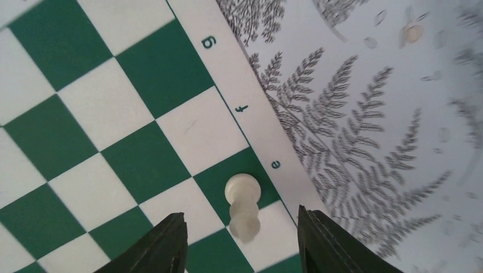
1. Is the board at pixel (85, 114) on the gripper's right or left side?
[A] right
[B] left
B
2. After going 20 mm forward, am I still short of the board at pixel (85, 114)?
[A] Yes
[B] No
A
